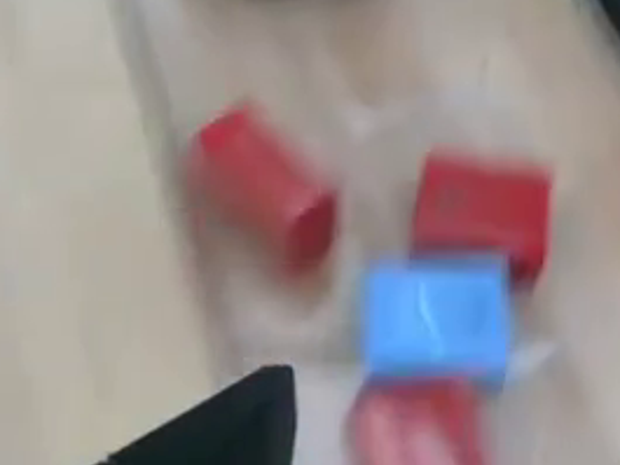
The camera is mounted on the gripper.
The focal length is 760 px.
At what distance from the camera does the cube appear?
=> Estimated at 11.3 in.
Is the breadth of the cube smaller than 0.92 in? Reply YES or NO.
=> NO.
